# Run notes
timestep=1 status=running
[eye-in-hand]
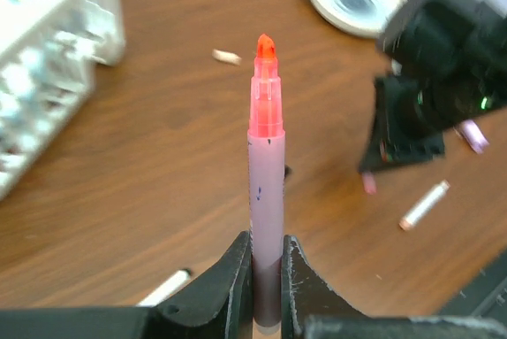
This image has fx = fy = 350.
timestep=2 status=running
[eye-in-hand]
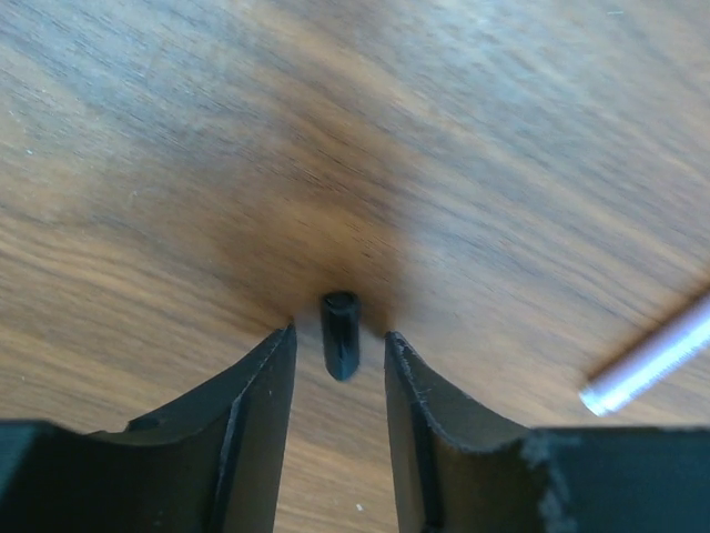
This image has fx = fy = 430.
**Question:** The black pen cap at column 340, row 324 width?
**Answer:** I'd put it at 1.2 cm.

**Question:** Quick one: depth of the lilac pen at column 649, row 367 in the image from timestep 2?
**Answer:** That's 15.8 cm.

